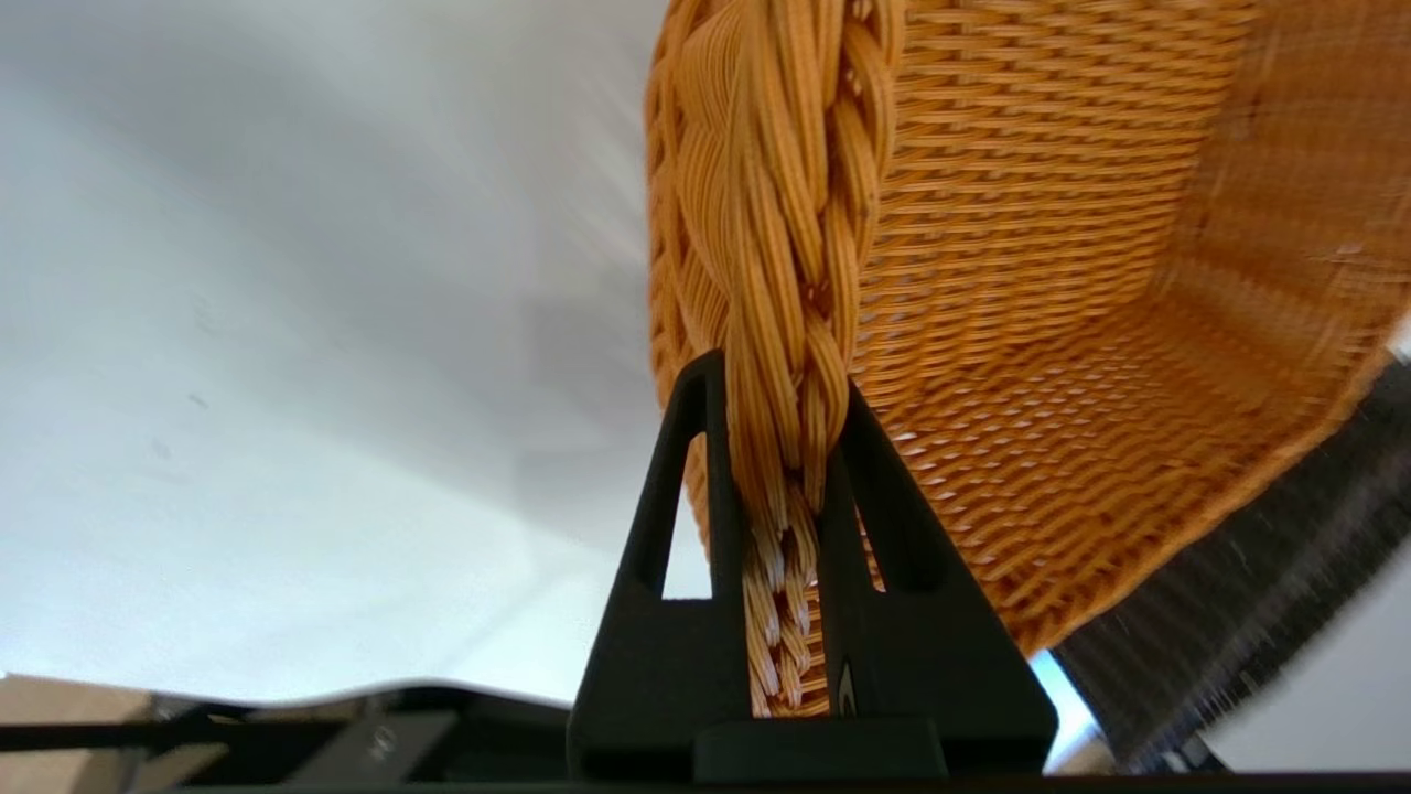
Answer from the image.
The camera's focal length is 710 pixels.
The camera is 181mm above the work surface.
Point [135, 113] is 0mm above the work surface.
